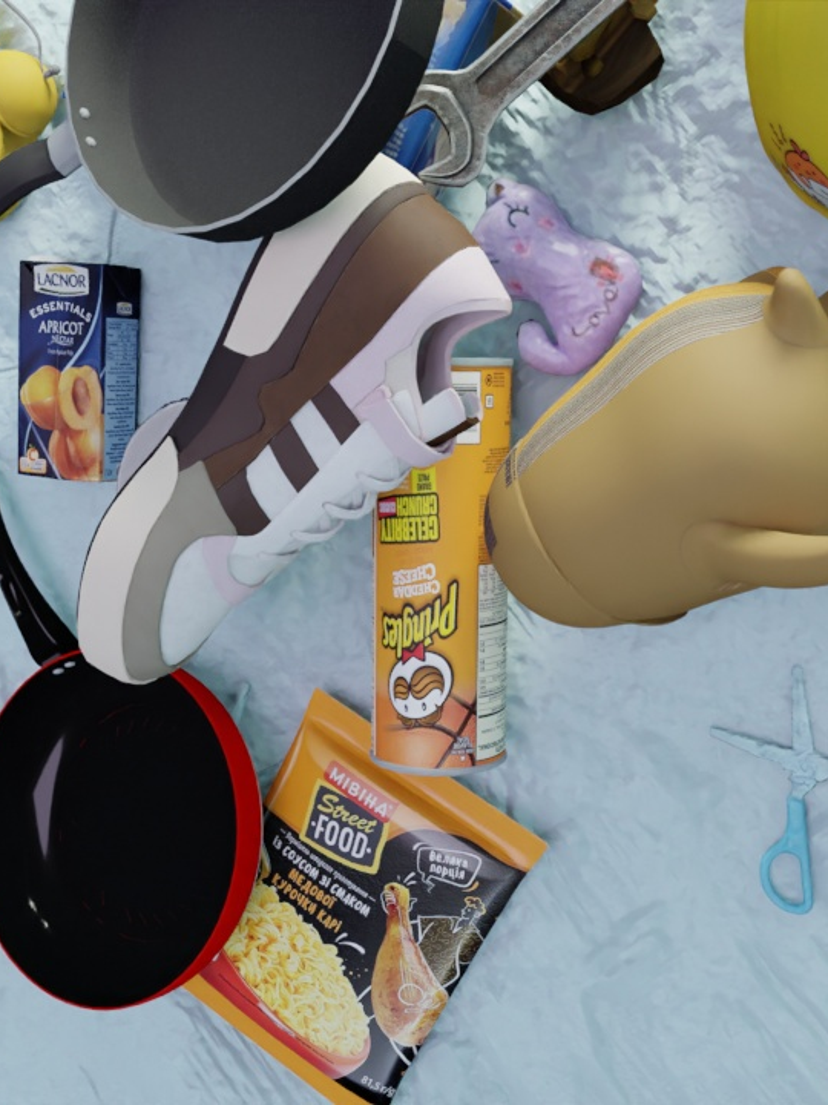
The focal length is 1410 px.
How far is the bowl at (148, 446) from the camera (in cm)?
80.0
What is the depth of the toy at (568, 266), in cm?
73.2
